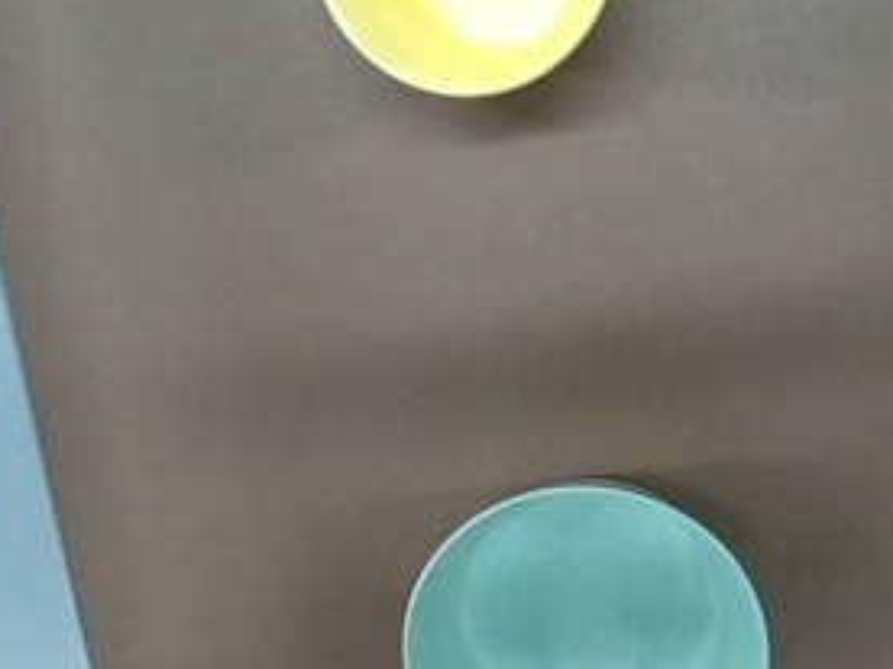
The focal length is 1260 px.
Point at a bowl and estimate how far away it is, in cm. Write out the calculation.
Location: (584, 647)
Opposite edges: (402, 651), (768, 651)
Size in the image = 768 - 402 = 366 px
Actual size ≈ 12.6 cm
Depth = focal length · actual size / size in the image = 1260 · 12.6 / 366 = 43.4 cm
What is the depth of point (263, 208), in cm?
41.8
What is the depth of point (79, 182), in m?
0.42
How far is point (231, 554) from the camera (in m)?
0.46
